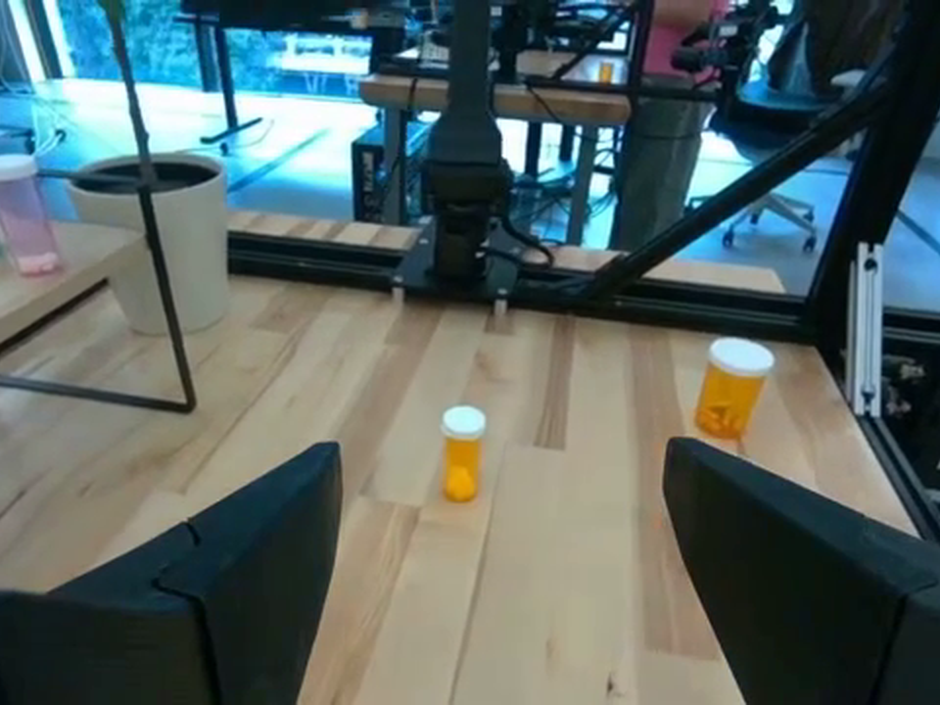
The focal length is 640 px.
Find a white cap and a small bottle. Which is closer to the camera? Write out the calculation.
White cap: pixel (741, 355), depth: about 46.6 cm
Small bottle: pixel (10, 169), depth: about 33.3 cm
Depths: 33.3 < 46.6
Closer to the camera: small bottle
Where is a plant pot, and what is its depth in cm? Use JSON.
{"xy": [188, 196], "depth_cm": 52.9}
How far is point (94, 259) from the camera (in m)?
0.373
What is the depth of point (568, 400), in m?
0.524
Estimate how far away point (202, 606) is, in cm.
5.9
